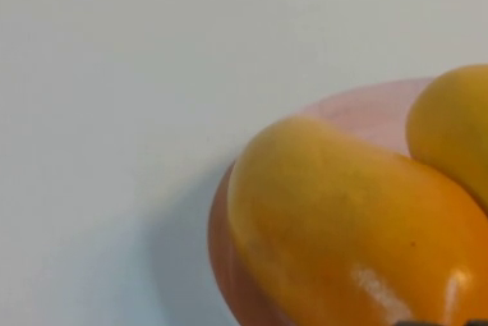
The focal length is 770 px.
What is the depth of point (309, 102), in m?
0.366
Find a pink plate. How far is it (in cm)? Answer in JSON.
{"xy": [372, 113], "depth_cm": 33.3}
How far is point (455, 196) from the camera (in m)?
0.232
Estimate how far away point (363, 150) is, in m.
0.252
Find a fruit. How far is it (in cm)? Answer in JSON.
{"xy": [354, 234], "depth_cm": 22.4}
